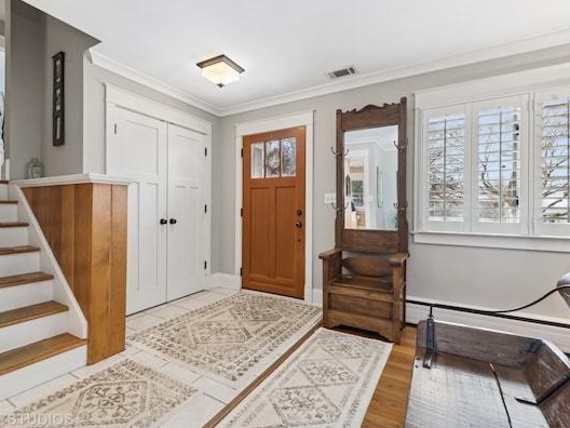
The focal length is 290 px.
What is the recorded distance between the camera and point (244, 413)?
61.3 inches

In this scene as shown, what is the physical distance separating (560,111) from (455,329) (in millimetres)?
2279

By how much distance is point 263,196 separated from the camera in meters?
3.73

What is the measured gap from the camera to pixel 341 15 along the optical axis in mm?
2105

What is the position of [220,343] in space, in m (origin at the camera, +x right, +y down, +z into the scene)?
(-0.52, 1.03, 2.32)

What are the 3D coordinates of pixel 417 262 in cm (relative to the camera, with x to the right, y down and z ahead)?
(124, 46, 288)

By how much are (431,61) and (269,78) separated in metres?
1.53

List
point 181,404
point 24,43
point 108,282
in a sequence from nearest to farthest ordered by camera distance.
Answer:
point 181,404, point 108,282, point 24,43

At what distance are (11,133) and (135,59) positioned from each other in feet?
5.22

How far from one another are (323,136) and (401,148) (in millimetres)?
869

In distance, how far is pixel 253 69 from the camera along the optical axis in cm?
288

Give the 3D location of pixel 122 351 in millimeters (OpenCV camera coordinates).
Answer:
(-1214, 1024, 2103)

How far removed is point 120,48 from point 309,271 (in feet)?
9.47

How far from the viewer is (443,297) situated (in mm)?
2777

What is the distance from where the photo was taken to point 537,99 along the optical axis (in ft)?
8.08

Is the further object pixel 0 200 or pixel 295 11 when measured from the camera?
pixel 0 200

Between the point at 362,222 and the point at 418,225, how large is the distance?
0.51 meters

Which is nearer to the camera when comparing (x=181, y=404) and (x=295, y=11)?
(x=181, y=404)

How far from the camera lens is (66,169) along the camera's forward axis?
2.64m

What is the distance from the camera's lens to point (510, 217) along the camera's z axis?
255cm

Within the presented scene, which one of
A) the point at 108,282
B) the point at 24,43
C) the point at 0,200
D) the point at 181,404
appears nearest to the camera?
the point at 181,404

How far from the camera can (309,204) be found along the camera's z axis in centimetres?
343
